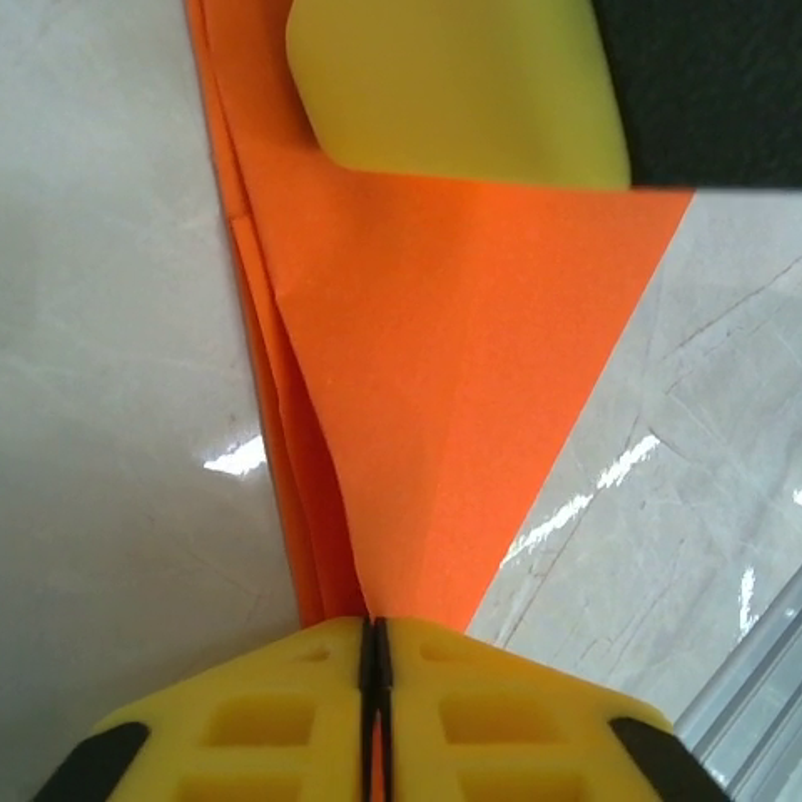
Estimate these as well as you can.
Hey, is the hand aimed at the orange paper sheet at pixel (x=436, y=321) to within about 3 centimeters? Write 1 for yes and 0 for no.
0
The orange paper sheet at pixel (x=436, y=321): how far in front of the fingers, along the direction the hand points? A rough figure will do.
2 centimeters
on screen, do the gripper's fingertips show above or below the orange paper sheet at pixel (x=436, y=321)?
below
